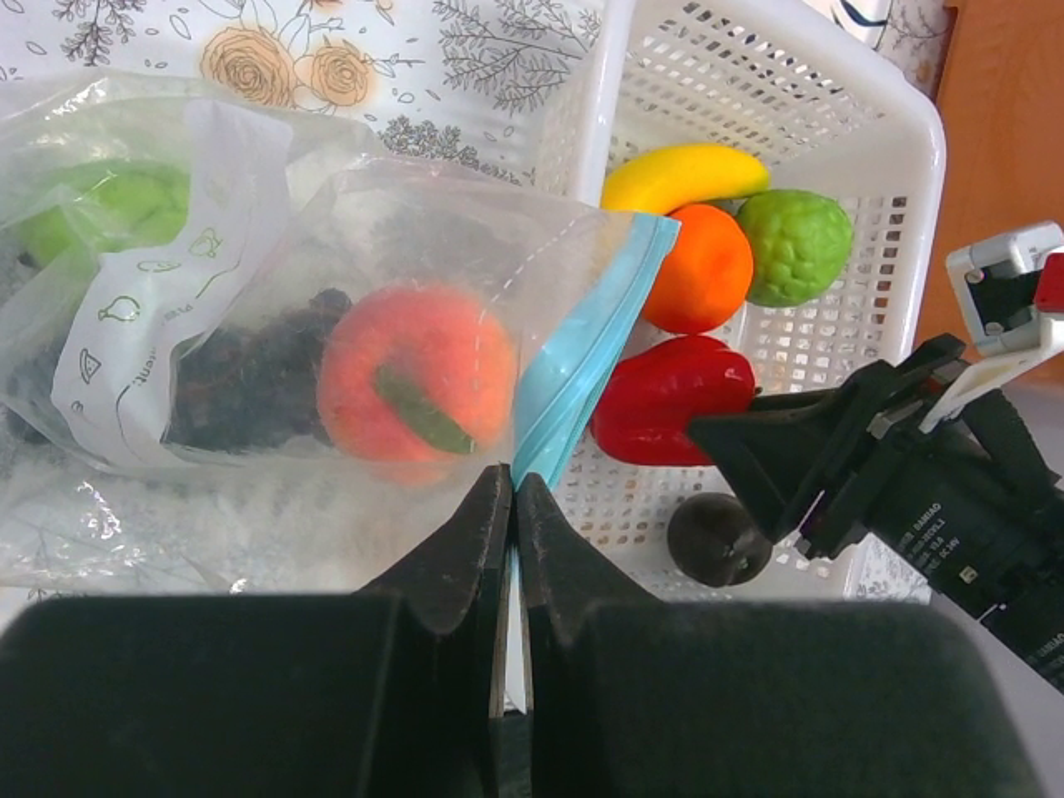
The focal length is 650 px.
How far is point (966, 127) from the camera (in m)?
0.507
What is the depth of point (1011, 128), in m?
0.478
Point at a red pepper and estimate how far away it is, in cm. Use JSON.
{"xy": [685, 378], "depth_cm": 36.1}
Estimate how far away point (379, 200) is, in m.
0.327
